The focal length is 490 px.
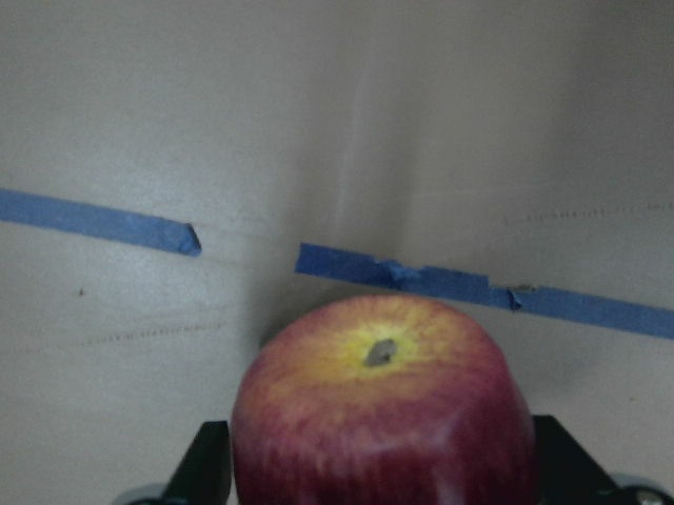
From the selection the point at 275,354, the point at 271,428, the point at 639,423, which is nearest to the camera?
the point at 271,428

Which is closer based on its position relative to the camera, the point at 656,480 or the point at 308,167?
the point at 308,167

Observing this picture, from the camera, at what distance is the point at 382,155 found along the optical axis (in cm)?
14.0

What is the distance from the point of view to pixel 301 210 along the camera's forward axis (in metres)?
0.146

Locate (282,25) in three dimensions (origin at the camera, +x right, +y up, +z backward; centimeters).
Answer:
(-1.5, 6.0, -13.0)

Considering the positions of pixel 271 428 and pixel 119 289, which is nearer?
pixel 271 428

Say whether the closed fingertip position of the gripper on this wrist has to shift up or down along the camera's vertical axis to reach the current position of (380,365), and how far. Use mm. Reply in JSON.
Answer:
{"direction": "up", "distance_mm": 29}

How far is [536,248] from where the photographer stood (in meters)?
0.149

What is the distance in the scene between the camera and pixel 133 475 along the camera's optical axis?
17.6 cm

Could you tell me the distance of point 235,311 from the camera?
156 mm

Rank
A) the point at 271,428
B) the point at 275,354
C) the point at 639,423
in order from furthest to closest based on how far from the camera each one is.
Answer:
the point at 639,423 → the point at 275,354 → the point at 271,428

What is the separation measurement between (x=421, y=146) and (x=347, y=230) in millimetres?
33

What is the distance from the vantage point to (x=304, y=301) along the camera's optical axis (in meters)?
0.155

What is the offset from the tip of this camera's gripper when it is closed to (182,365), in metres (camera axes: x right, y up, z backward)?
(-0.063, 0.020, -0.002)

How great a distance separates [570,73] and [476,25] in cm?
2.9

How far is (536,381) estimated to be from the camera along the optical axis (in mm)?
163

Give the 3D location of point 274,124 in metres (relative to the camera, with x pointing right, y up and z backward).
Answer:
(-0.018, 0.036, -0.138)

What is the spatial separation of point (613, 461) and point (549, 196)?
0.335 ft

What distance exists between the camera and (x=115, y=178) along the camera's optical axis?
5.61 inches

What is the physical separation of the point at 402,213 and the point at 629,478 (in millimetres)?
131

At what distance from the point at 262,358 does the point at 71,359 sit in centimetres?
7.0

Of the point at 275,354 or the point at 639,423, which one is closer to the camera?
the point at 275,354

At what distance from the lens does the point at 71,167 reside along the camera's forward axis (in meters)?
0.142

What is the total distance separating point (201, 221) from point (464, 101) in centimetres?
8.3

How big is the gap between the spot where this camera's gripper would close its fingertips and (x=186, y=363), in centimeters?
6.5

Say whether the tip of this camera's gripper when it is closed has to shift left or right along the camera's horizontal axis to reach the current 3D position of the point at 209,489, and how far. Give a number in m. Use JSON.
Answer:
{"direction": "left", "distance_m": 0.044}

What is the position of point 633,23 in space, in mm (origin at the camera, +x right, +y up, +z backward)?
(78, 61, -130)
